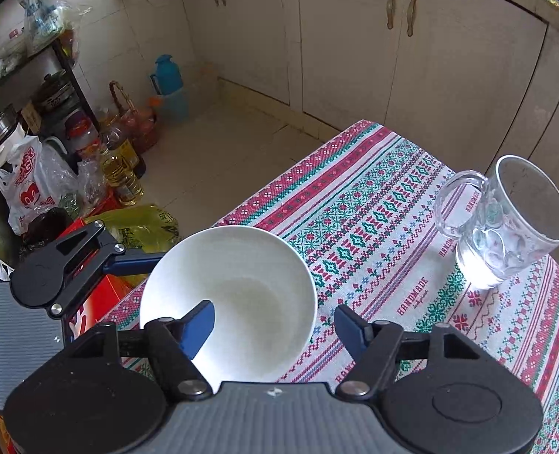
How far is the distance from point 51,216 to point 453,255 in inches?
39.17

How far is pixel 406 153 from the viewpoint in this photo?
0.288m

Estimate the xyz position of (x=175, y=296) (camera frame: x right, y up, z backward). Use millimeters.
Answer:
(-72, -47, -176)

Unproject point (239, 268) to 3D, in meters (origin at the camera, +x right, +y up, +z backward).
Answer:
(-0.028, -0.029, -0.190)

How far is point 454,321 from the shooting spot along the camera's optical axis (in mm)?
182

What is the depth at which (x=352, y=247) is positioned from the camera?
0.229m

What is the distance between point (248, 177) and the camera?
41.86 inches

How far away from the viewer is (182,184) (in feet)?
3.512

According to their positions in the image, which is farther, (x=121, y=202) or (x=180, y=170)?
(x=180, y=170)

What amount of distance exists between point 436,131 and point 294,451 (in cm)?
87.0

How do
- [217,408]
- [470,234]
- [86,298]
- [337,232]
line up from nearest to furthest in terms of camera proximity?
[217,408]
[86,298]
[470,234]
[337,232]

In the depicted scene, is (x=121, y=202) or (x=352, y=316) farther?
(x=121, y=202)

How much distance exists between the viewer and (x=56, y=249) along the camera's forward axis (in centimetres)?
14.1

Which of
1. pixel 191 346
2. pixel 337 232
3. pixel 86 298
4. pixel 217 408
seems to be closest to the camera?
pixel 217 408

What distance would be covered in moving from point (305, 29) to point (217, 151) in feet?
2.101

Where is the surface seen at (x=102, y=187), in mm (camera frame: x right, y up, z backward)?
(-675, 161, -891)

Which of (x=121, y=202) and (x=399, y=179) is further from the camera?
(x=121, y=202)

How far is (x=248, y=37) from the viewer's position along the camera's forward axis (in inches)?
38.90

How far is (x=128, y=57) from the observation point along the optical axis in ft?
3.511

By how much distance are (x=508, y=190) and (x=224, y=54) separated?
140.3 cm

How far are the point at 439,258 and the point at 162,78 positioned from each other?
1.410 m

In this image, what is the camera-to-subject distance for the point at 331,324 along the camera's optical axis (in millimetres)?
194

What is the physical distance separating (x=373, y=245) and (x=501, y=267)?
11.4 centimetres
